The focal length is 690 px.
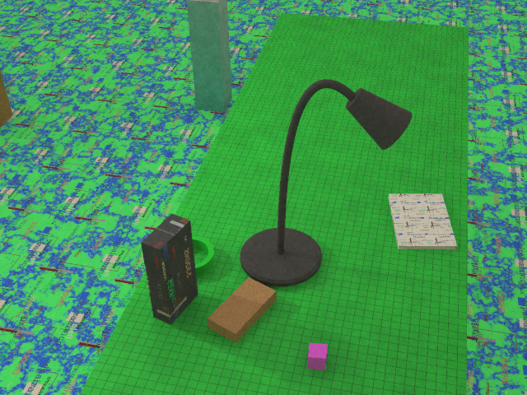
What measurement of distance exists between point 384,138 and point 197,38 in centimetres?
238.2

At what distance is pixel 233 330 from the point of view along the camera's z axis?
3.895 ft

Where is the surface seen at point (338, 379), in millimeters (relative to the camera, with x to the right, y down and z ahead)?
(124, 300, 1133)

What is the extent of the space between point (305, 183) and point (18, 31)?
3.422 metres

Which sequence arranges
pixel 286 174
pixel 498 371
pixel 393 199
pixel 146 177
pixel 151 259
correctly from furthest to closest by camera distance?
1. pixel 146 177
2. pixel 498 371
3. pixel 393 199
4. pixel 286 174
5. pixel 151 259

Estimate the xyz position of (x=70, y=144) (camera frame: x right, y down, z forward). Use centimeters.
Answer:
(-93.7, -25.8, 334.2)

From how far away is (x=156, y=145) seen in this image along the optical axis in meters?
3.324

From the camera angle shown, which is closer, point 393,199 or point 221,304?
point 221,304

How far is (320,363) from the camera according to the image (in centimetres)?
113.9

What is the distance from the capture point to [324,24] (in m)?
2.233

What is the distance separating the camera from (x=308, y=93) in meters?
1.112

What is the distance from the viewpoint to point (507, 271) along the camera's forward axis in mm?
2605

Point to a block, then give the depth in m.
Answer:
(317, 356), 1.133 m

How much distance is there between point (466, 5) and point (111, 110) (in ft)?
8.214

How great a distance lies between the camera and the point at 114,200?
9.805 ft

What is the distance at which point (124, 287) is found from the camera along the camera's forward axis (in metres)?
2.571

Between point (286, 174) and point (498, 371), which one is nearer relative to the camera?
point (286, 174)

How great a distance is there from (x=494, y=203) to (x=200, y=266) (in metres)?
1.953
